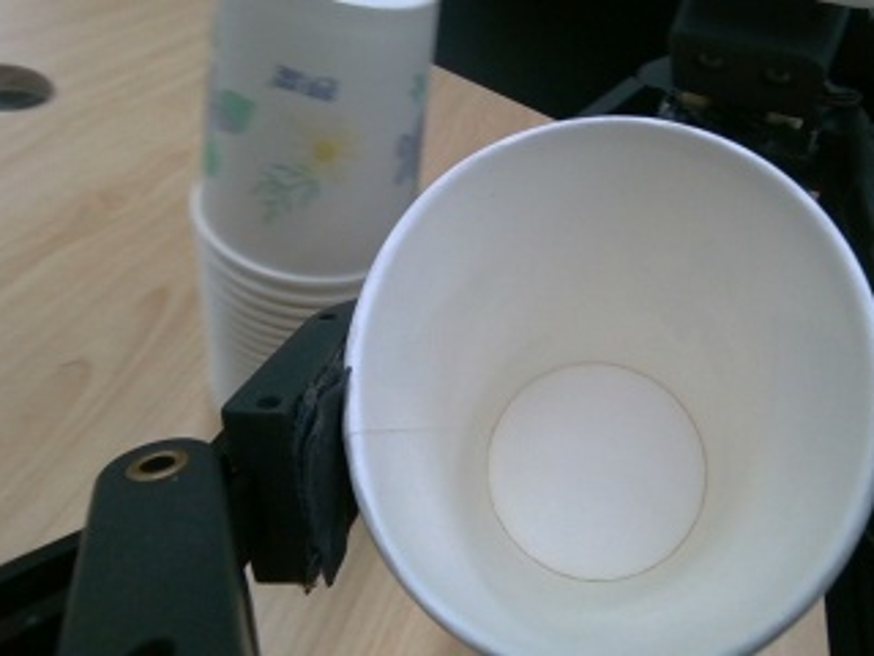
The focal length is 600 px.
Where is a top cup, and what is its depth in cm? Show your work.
Position in the image: (315, 102)
Edges: (208, 125), (418, 142)
Apparent size = sqrt((418 - 208)^2 + (142 - 125)^2) = 211 px
Actual size: about 5.6 cm
Depth = focal length * actual size / apparent size = 600 * 5.6 / 211 = 15.9 cm
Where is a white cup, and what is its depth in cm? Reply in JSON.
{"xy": [635, 460], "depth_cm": 11.3}
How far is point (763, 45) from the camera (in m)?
0.162
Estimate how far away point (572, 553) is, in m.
0.110
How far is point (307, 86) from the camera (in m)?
0.145
